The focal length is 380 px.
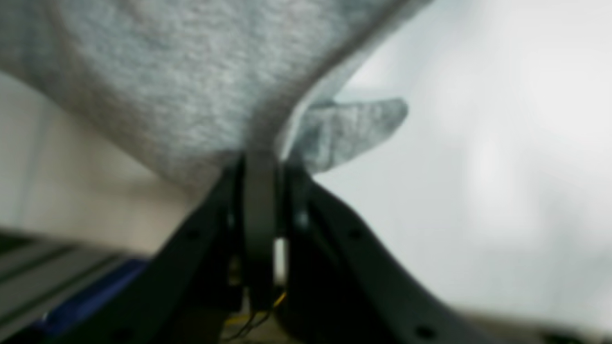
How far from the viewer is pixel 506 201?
13.8 centimetres

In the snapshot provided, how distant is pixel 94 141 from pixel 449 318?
13.8 centimetres

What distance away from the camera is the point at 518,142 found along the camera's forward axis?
13.6 cm

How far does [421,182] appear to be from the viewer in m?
0.138

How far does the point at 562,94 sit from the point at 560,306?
2.92 inches

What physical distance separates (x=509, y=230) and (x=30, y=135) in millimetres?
184

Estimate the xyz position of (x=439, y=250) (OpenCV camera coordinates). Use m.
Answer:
(0.048, 0.029, 0.141)

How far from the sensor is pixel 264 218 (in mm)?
92

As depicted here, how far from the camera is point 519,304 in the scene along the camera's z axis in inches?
5.56

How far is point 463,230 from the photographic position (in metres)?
0.140

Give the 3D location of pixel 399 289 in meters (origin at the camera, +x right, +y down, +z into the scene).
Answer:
(0.016, 0.021, 0.067)

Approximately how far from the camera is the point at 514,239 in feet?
0.456

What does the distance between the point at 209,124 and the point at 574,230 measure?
13.0cm

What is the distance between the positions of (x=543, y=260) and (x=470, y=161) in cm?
4.4

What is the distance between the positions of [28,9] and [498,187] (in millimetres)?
174

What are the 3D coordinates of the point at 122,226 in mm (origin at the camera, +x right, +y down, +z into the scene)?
(-75, 22, 148)

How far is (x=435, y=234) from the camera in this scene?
5.51 inches

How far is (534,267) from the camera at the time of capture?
0.457ft
